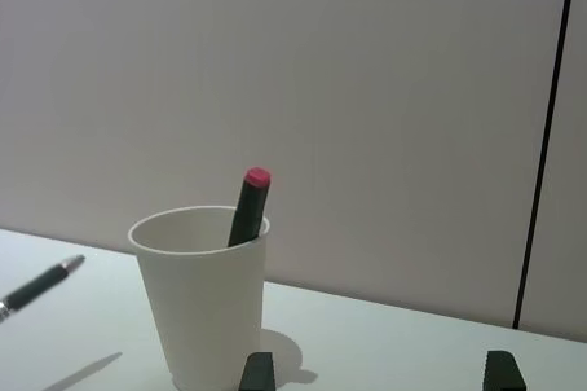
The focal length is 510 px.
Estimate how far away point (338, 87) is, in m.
0.412
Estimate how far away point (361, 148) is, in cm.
42.6
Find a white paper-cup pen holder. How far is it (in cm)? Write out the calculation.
Location: (206, 294)
Opposite edges: (150, 301), (261, 301)
Size in pixels = 261 - 150 = 111 px
Physical size: about 6.8 cm
Depth = focal length * physical size / size in pixels = 510 * 6.8 / 111 = 31.2 cm
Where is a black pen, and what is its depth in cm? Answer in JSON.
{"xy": [12, 299], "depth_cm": 31.0}
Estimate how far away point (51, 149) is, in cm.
55.6
